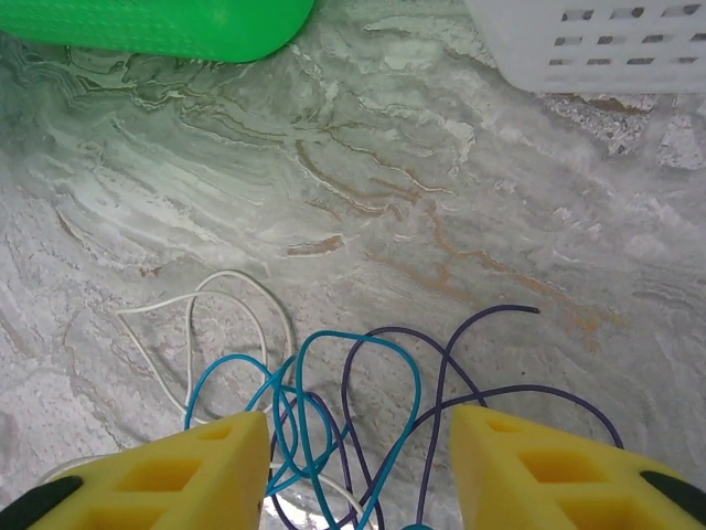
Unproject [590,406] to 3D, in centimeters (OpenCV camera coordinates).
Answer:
(7.6, 4.6, 13.8)

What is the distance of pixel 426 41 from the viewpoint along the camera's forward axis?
18.3 cm

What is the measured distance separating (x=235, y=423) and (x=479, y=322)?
98 millimetres

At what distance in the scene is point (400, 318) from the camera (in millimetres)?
161

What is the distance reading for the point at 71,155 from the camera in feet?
0.744

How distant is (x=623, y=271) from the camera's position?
144mm

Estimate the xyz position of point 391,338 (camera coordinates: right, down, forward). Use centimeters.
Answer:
(1.4, 2.7, 16.1)

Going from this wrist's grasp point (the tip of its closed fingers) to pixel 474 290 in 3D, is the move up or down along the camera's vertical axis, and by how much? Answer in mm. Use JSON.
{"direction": "up", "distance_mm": 26}

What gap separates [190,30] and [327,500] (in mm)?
187

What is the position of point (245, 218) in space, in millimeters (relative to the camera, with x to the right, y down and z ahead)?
(-48, -21, 189)

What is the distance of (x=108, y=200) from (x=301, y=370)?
135 millimetres

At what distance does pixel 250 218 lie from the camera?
188 mm

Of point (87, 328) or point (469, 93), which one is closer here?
point (469, 93)

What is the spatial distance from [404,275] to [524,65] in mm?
82

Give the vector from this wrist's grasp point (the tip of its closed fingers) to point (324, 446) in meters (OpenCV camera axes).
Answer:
(-0.012, 0.031, 0.065)

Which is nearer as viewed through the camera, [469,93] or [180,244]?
[469,93]

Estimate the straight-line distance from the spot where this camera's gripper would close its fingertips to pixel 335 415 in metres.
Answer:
0.070

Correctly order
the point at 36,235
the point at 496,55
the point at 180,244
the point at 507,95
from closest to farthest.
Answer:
the point at 496,55 → the point at 507,95 → the point at 180,244 → the point at 36,235

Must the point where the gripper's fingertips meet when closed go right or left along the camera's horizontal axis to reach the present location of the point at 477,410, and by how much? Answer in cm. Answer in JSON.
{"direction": "right", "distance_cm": 2.4}

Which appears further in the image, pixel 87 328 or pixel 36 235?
pixel 36 235

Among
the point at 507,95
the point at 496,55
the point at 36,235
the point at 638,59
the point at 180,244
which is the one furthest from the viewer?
the point at 36,235

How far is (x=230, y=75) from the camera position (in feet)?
0.683

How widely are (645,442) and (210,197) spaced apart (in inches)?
7.46

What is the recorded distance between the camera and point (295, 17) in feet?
0.611

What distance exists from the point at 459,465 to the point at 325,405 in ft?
0.266

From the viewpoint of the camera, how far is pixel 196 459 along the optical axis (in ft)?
0.231

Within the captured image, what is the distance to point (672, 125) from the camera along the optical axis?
0.149 meters
